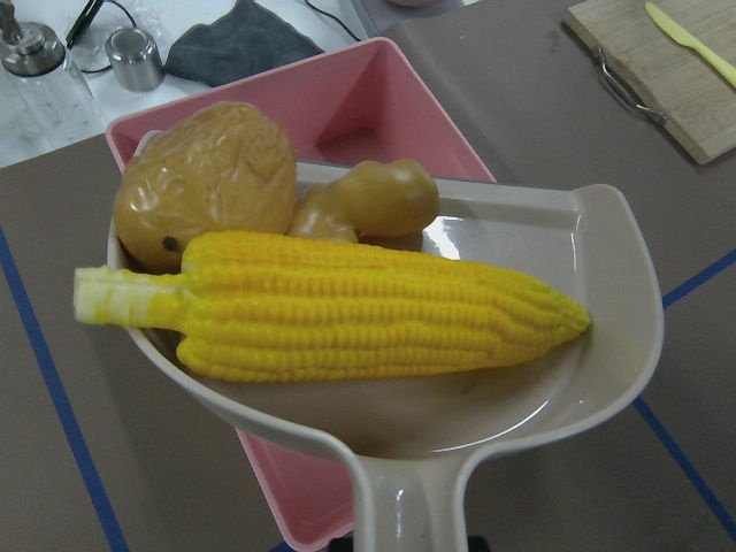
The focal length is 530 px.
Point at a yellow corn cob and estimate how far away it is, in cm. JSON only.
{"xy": [267, 307], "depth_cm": 15.4}
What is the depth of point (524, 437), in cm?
14.5
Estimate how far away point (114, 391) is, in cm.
40.5
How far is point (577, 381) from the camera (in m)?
0.207
